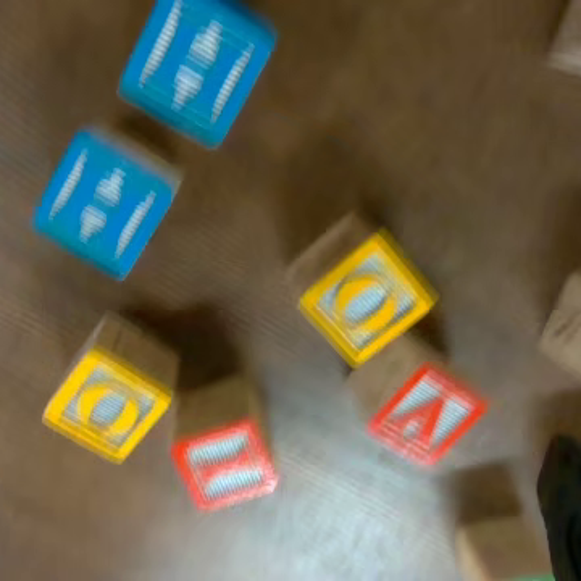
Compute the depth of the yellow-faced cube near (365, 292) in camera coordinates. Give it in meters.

0.156 meters.

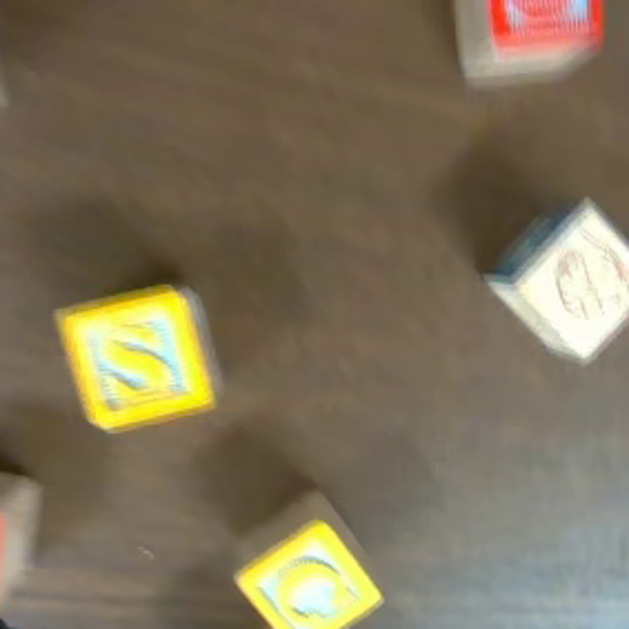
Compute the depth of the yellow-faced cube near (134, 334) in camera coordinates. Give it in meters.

0.184 meters.

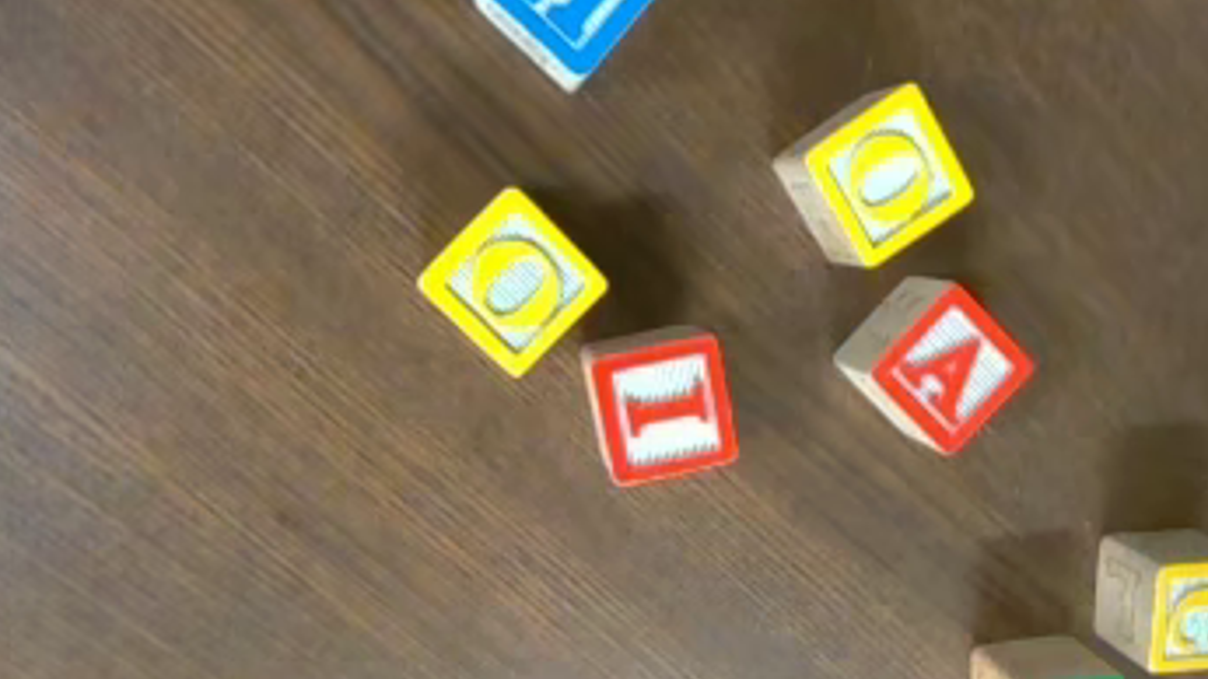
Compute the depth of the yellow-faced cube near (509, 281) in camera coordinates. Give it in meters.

0.249 meters.

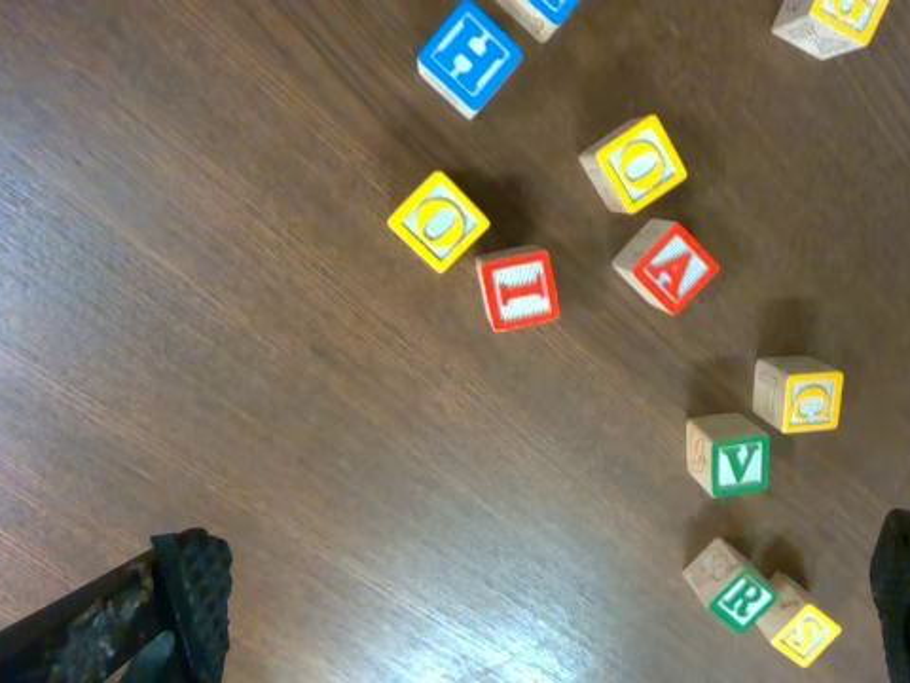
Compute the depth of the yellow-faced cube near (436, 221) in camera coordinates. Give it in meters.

0.249 meters.

